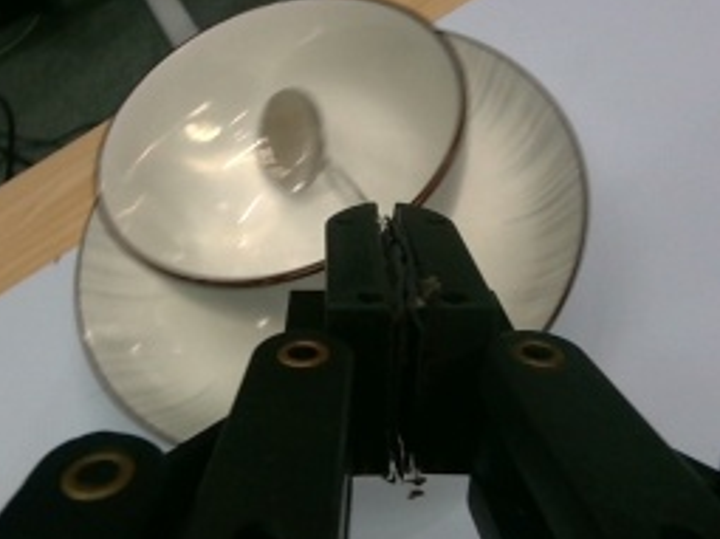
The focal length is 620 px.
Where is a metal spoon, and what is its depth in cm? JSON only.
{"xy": [292, 148], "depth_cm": 22.1}
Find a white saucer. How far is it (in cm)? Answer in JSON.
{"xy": [176, 331], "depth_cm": 22.1}
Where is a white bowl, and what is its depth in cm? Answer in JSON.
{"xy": [204, 218], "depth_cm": 21.3}
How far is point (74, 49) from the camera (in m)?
1.55
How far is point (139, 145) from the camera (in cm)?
20.3
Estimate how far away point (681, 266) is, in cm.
19.9
